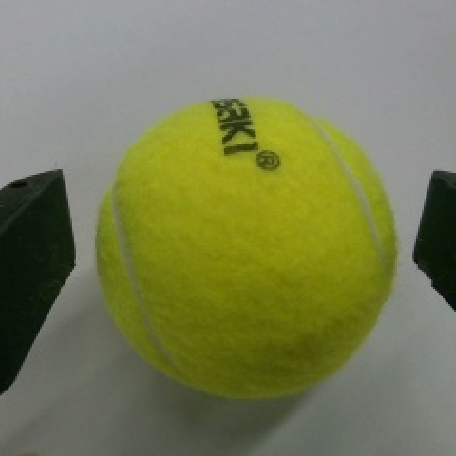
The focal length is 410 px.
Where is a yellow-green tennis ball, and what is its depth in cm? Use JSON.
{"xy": [244, 242], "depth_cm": 6.4}
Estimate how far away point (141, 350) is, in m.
0.08
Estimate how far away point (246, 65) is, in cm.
16.5
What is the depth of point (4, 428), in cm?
10.5
